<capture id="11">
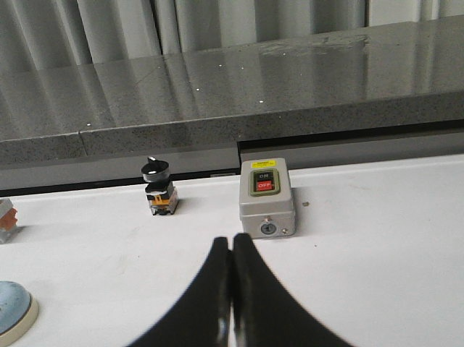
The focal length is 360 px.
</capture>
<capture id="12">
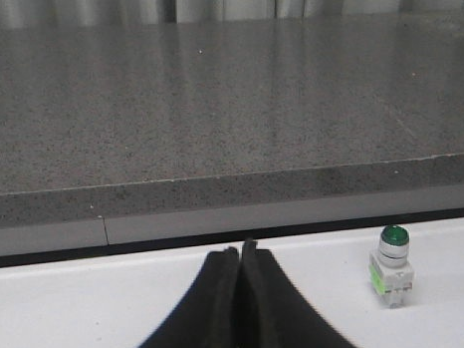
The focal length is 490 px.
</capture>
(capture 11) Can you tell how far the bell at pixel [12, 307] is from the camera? Around 0.320 meters.
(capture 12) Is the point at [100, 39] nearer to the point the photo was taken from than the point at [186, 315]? No.
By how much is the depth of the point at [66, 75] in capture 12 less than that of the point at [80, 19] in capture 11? 0.251 meters.
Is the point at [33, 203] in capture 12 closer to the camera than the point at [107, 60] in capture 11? Yes.
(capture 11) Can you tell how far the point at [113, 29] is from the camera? Around 1.045 meters.
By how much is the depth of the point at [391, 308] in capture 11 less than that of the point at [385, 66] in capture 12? 0.482 meters.
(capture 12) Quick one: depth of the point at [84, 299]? Around 0.502 meters.
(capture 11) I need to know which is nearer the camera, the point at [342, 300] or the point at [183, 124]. The point at [342, 300].
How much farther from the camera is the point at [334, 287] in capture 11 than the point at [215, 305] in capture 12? 0.230 meters.
